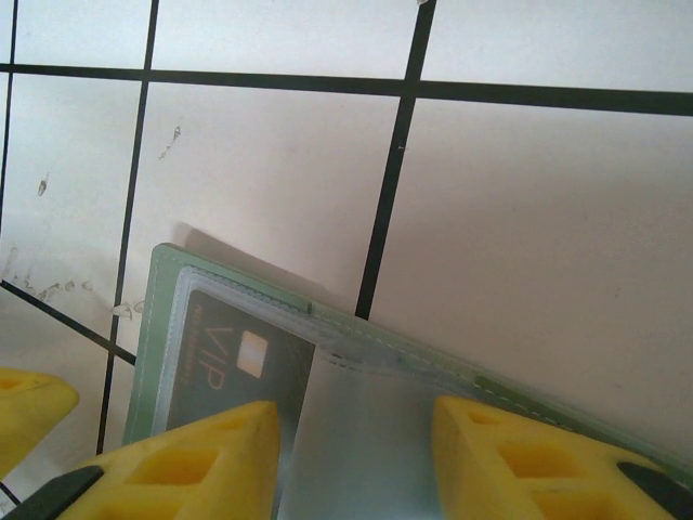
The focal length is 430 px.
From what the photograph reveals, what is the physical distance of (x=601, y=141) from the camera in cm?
8.0

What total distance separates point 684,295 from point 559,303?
0.066 ft

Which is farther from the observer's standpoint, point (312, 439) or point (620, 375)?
point (312, 439)

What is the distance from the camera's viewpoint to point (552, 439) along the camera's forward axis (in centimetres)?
7.0

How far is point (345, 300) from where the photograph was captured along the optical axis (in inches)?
4.30

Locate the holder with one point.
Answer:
(164, 314)

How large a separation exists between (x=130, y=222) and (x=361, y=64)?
0.10 metres

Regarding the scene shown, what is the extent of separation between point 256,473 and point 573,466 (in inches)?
2.04

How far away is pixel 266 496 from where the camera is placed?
0.08 metres

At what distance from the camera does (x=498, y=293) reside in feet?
0.30

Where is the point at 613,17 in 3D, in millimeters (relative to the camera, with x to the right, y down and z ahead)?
(50, -46, 79)

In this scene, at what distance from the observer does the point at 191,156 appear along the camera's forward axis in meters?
0.14

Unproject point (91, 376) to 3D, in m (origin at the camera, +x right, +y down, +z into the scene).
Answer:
(-0.102, 0.045, 0.169)

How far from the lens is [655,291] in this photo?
0.08 meters

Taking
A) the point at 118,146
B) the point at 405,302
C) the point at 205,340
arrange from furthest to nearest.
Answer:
the point at 118,146 → the point at 205,340 → the point at 405,302

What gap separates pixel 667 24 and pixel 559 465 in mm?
78

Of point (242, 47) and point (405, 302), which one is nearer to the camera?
point (405, 302)

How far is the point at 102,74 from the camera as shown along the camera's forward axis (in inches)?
6.28
